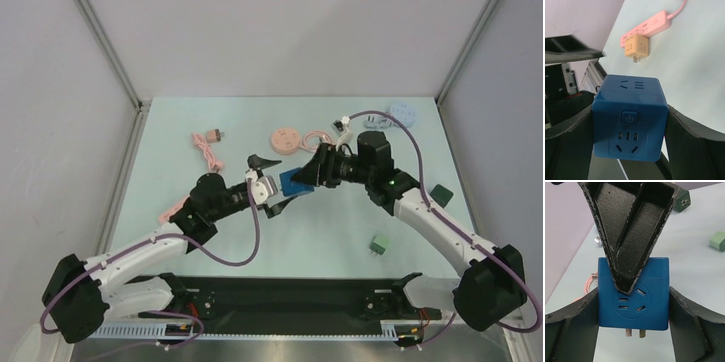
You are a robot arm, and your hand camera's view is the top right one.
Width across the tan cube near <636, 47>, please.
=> 0.076 m.
